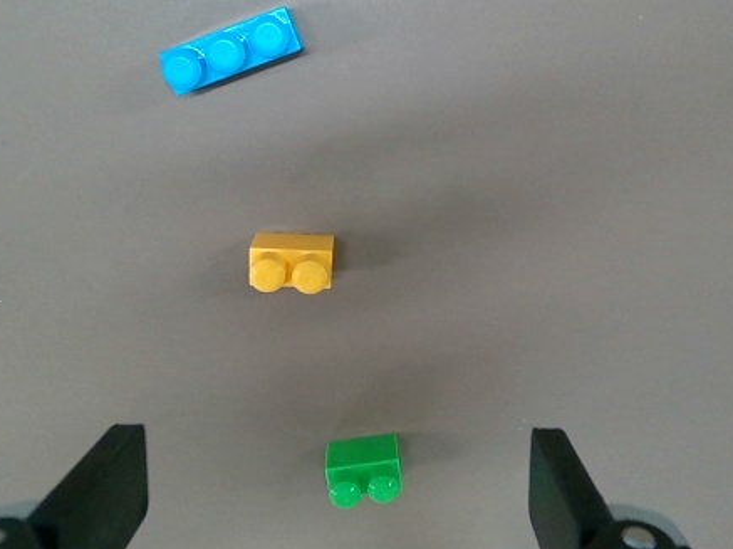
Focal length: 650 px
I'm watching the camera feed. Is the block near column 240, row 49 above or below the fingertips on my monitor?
Above
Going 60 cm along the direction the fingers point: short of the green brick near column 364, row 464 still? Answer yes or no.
No
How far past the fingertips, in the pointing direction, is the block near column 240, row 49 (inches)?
11.3 in
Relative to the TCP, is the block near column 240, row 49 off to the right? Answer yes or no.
No
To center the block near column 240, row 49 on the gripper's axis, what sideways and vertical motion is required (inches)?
3.4 in left and 5.4 in up
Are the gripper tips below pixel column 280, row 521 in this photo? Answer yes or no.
No
